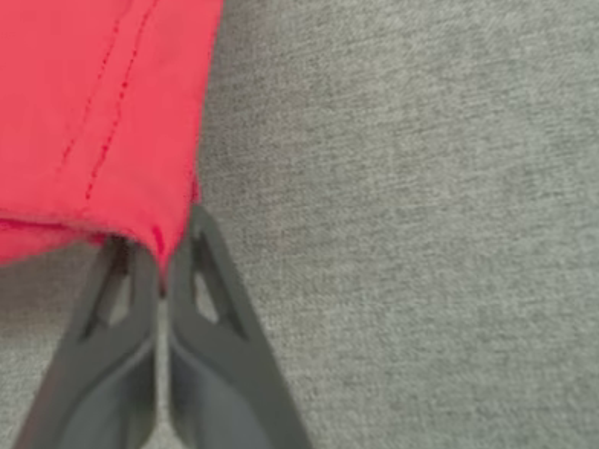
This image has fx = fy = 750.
Give me the depth of point (420, 141).
17.1 centimeters
How far is point (391, 301) from me, looking through this camera?
16.5 centimeters
What's the camera depth reading for point (572, 348)?
15.7 centimeters
How much distance lies between point (572, 348) and point (420, 141), point to point?
5.0 centimeters
Tell me how far it is between point (243, 38) and point (589, 127).
7.8 centimeters
distance from camera to point (139, 9)?
16.6 centimeters
